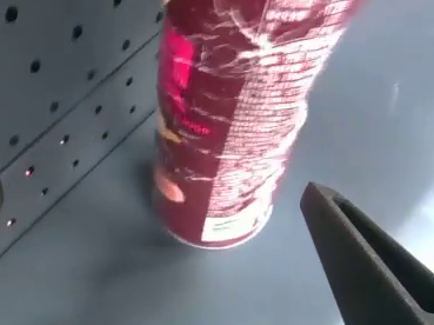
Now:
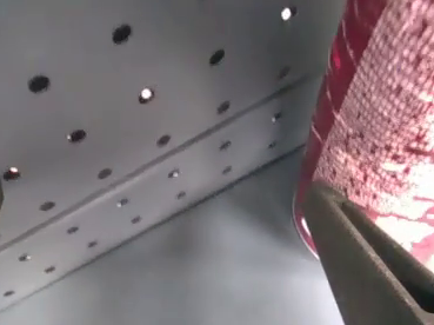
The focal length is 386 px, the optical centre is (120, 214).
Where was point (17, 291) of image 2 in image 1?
out of view
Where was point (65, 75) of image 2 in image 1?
out of view
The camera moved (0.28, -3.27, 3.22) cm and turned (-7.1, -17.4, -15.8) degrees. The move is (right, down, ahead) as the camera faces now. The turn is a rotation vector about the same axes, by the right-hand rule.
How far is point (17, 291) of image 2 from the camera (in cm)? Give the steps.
Same point in image 1: out of view, so can't triangulate
Depth ≈ 19.7 cm
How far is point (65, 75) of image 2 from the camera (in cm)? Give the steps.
Same point in image 1: out of view, so can't triangulate
Depth ≈ 10.2 cm
